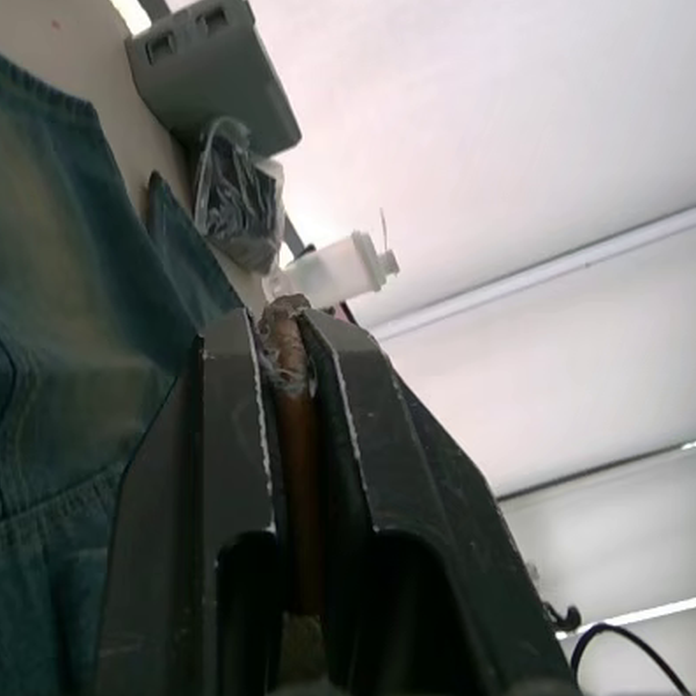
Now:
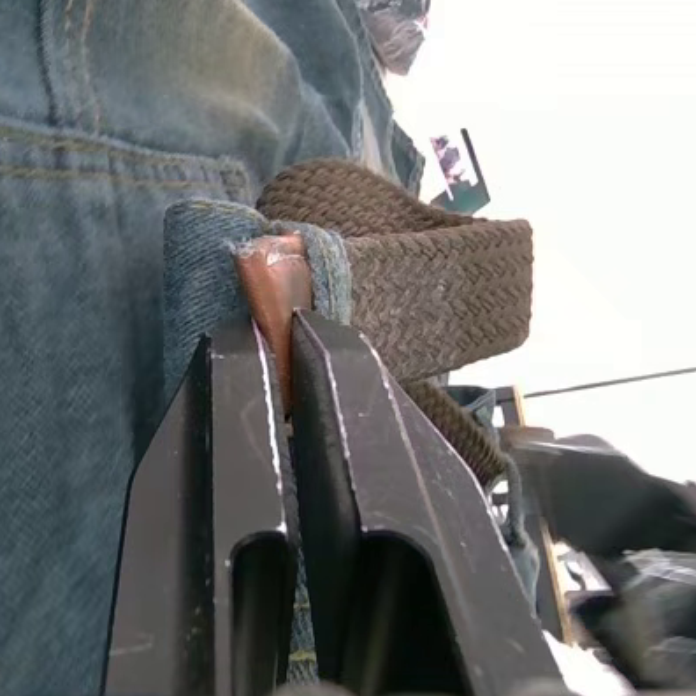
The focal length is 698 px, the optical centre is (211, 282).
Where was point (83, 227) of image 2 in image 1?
[26, 577]
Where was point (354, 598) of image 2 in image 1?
on the gripper
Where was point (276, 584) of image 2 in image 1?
on the gripper
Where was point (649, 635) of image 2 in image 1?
out of view
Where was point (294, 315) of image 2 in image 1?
on the gripper
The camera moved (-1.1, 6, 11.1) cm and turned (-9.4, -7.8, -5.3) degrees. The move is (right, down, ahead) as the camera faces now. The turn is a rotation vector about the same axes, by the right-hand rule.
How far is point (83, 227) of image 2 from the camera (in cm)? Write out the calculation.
Same point in image 1: (26, 577)
Lens distortion: small
With the camera's turn undone = (26, 577) rotated by (9.4, 7.8, 5.3) degrees = (112, 431)
Disparity in y = 431 − 227 = 204 px
Pixels from centre = 431 − 282 = 149 px
Depth = (focal length × move down − pixels from centre × move ahead) ÷ disparity = (698 × 6 − 149 × 11.1) ÷ 204 = (4188 − 1653.9) ÷ 204 = 2534.1 ÷ 204 = 12.4 cm
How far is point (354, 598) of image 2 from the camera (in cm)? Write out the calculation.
Same point in image 1: it moves with the camera, so can't triangulate
Depth by eye ≈ 6.1 cm
